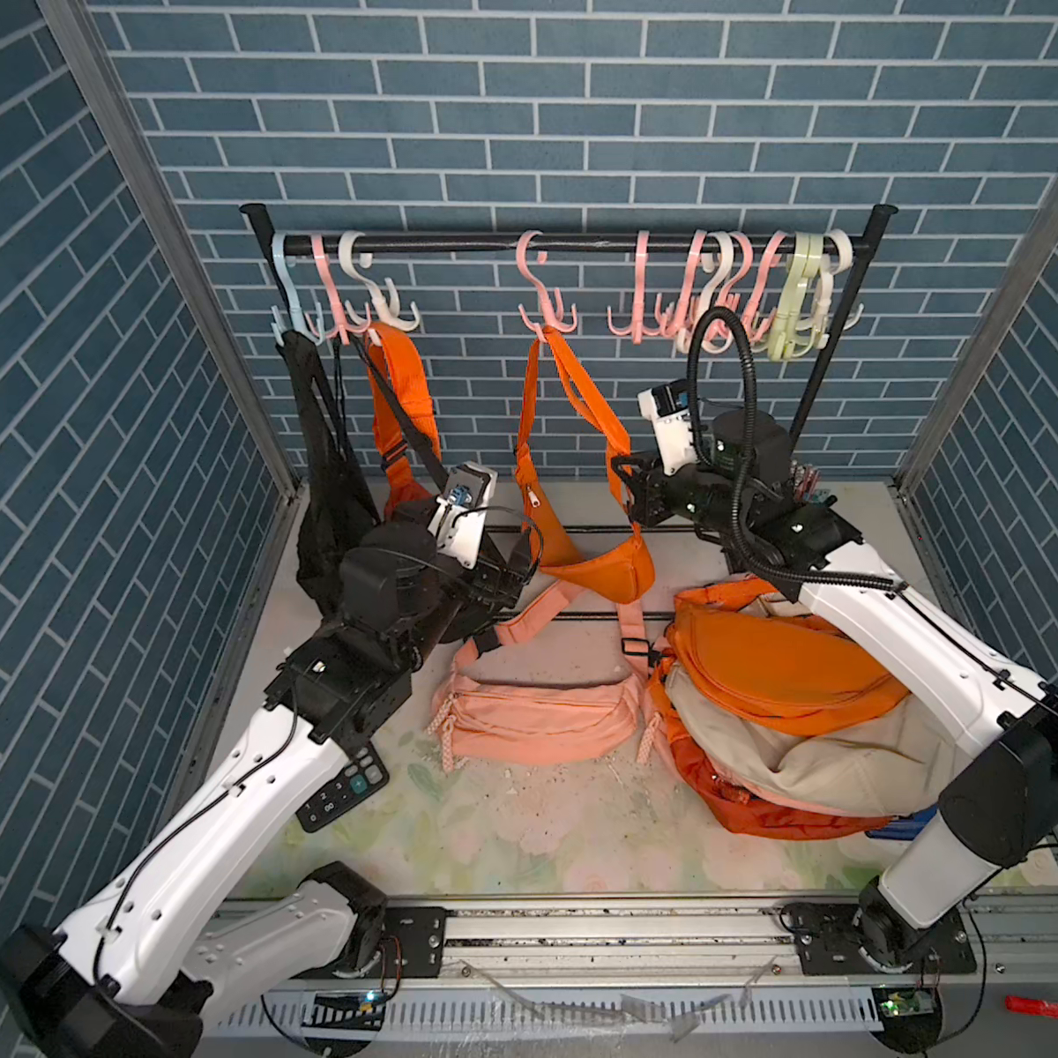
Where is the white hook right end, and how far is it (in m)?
(838, 249), 0.656 m
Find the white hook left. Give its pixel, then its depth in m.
(380, 310), 0.726 m
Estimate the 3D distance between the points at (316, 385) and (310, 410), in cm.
6.2
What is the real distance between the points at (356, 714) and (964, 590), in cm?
104.2
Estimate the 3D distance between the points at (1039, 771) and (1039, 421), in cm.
69.1
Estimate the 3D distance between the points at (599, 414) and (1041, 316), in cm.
69.9
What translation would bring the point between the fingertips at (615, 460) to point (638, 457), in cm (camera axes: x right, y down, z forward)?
2.2, 0.3, -5.5
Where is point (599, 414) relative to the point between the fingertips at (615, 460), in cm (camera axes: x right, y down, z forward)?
-2.1, -4.8, -3.3
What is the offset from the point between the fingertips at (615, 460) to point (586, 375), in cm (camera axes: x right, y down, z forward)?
-3.5, -9.2, -3.5
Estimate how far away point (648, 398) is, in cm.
66.5
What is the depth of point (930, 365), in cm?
108.2
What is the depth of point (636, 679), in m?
0.919
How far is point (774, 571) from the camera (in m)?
0.564
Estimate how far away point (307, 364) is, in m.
0.713
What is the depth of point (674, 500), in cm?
67.5
